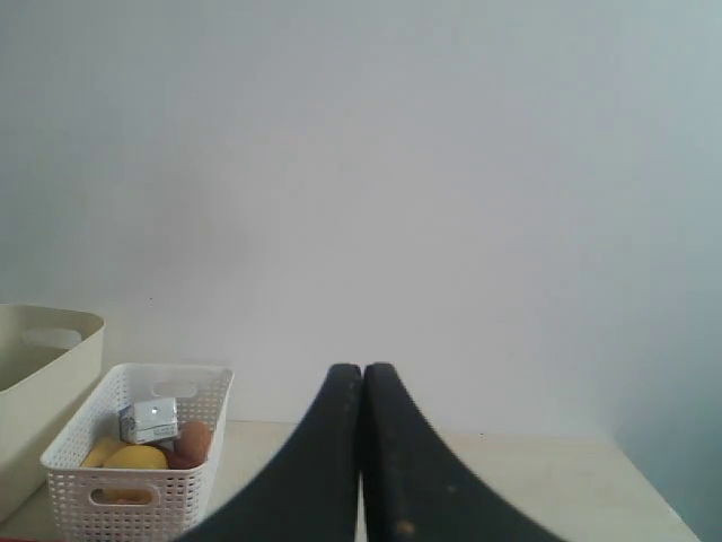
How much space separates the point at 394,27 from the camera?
2.032ft

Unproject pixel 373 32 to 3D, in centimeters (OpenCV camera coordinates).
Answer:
(1.7, -24.1, 62.0)

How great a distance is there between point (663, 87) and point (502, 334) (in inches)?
13.66

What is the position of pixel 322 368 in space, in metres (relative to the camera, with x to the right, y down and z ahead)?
(-0.048, 0.158, 0.736)

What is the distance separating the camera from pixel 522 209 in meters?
0.678

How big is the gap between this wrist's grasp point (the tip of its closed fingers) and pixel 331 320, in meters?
0.601

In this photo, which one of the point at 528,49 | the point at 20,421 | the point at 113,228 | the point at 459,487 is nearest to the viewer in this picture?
the point at 459,487

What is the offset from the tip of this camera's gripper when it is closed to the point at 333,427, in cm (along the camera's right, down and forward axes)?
(-0.6, -0.5, -3.2)

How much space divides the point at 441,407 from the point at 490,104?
1.307ft

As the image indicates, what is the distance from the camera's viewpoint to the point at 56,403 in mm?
581

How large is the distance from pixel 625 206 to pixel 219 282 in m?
0.508

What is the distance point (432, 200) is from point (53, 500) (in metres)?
0.492

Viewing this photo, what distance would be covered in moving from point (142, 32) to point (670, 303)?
71.1 centimetres

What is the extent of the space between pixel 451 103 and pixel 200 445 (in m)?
0.484

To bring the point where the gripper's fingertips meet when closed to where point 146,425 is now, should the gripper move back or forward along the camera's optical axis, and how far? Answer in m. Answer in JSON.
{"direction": "forward", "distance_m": 0.478}

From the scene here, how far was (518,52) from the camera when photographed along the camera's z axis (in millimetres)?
629

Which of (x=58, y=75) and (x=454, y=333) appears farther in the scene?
(x=454, y=333)

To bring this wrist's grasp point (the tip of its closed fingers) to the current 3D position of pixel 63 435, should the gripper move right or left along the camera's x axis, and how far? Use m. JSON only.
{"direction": "left", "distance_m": 0.284}

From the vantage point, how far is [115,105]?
2.100 ft

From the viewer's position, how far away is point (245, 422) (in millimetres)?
751

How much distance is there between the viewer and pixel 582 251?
0.693 metres

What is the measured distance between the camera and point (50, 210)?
67.6 centimetres

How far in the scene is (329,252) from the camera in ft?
2.267

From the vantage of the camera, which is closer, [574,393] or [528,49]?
[528,49]

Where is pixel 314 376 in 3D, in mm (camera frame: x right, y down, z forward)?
(-59, 169, 740)

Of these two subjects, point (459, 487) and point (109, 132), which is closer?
point (459, 487)

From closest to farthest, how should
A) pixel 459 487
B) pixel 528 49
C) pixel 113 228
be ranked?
1. pixel 459 487
2. pixel 528 49
3. pixel 113 228
